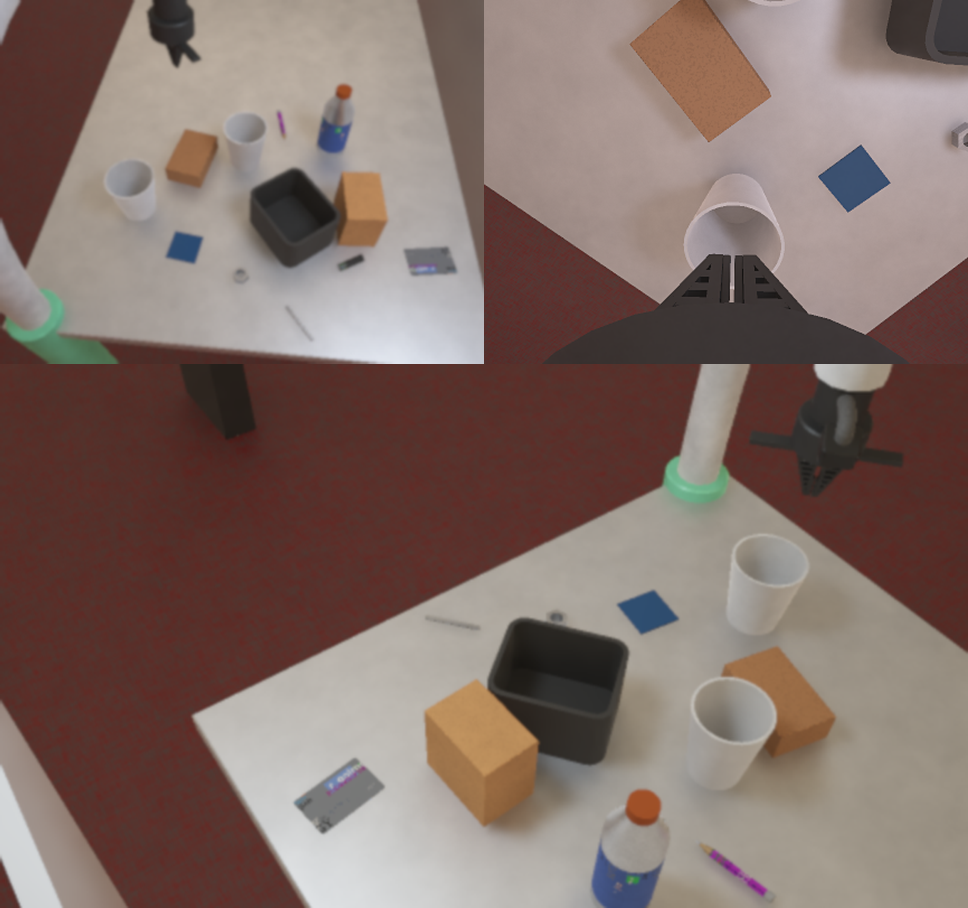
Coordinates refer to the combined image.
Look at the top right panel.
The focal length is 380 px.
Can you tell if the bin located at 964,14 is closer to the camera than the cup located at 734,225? yes
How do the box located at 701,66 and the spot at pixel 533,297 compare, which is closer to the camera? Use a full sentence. Of the box located at 701,66 and the spot at pixel 533,297, the lower depth value goes to the box located at 701,66.
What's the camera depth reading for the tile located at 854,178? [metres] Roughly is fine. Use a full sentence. From the viewpoint of this photo, the tile located at 854,178 is 0.42 m away.
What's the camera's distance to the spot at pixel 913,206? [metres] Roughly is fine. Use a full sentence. Measured from the camera, the spot at pixel 913,206 is 0.43 m away.
